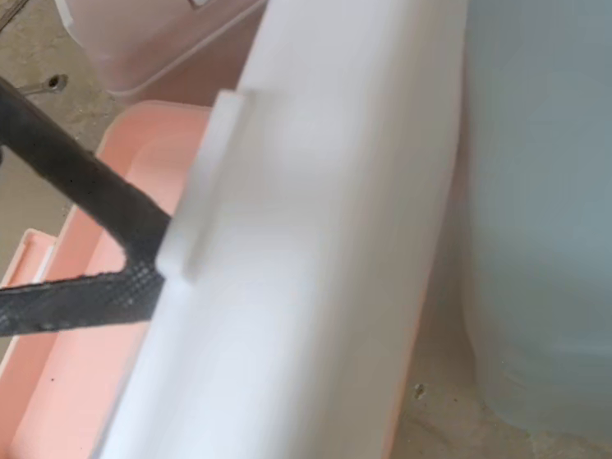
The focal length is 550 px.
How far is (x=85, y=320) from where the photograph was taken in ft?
0.362

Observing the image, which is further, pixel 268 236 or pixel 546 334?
pixel 546 334

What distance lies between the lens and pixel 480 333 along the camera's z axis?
21.5 centimetres

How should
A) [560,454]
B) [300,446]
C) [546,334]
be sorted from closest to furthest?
[300,446]
[546,334]
[560,454]

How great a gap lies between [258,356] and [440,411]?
0.294 meters

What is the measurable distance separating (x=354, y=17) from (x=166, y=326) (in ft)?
0.177

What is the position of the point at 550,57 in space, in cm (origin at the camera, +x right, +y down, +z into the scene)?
(9.2, -6.3, 23.7)

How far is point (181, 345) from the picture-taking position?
73 mm

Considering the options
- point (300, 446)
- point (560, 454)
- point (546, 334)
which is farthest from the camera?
point (560, 454)

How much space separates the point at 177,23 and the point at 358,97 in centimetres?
26.1

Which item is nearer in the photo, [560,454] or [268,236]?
[268,236]

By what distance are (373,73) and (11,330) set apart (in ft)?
0.295

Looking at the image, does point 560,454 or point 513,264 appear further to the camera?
point 560,454

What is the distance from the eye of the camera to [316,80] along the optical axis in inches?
3.41

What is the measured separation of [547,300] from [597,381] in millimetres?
28

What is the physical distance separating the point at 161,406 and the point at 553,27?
0.747 feet

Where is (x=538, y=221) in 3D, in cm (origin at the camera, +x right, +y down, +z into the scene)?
(7.8, -0.3, 21.3)

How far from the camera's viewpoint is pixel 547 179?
21.8cm

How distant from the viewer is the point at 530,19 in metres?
0.246

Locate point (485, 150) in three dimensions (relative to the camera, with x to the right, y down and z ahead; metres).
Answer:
(0.067, -0.029, 0.231)

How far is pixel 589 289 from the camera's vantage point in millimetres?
200

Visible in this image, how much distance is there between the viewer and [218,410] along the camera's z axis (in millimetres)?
71

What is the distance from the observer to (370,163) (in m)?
0.084
